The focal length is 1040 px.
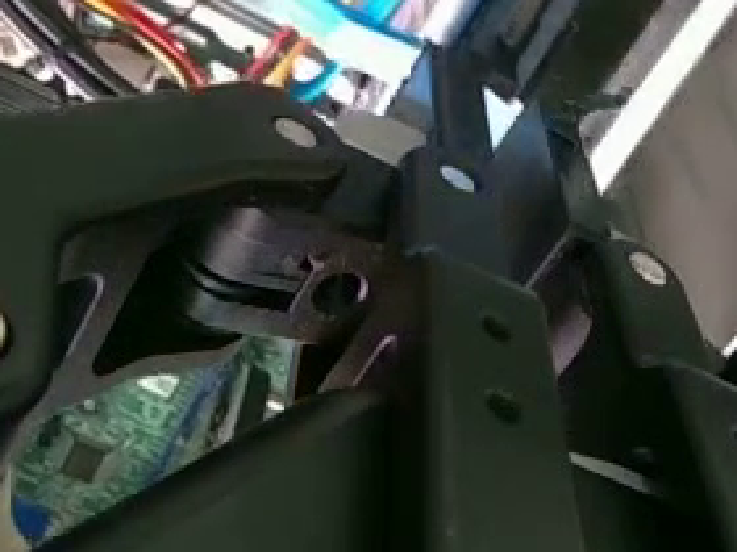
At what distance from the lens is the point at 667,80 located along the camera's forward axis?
0.592ft

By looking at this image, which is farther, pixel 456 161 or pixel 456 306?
pixel 456 161

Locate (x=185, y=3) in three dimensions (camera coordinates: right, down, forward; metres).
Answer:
(-0.060, -0.090, 0.339)

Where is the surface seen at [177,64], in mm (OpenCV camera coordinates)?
(-49, -55, 266)

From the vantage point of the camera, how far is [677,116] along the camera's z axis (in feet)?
1.072

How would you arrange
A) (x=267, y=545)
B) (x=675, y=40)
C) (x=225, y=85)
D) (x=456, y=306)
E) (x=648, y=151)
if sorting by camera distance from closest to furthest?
1. (x=267, y=545)
2. (x=456, y=306)
3. (x=225, y=85)
4. (x=675, y=40)
5. (x=648, y=151)

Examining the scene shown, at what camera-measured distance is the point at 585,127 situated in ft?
0.623

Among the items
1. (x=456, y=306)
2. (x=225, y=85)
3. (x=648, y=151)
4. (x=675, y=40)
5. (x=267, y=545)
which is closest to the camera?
(x=267, y=545)

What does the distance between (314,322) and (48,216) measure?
0.123 ft

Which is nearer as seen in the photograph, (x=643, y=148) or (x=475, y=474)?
(x=475, y=474)

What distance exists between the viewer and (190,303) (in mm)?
108

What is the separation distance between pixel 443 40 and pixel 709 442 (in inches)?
4.46

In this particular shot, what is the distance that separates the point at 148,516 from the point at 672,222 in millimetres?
254

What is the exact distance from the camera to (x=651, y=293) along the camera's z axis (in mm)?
120

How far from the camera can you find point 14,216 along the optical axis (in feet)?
0.269

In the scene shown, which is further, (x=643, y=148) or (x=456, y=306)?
(x=643, y=148)

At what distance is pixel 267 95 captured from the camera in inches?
4.57

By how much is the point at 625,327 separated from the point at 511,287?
0.064 ft

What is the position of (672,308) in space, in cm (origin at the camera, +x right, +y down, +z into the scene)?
(3.5, 0.4, 11.9)

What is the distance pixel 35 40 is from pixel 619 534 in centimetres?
22.0

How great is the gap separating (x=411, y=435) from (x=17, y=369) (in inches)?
1.14

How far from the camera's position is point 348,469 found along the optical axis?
80 millimetres

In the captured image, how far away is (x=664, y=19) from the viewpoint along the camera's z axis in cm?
17.6
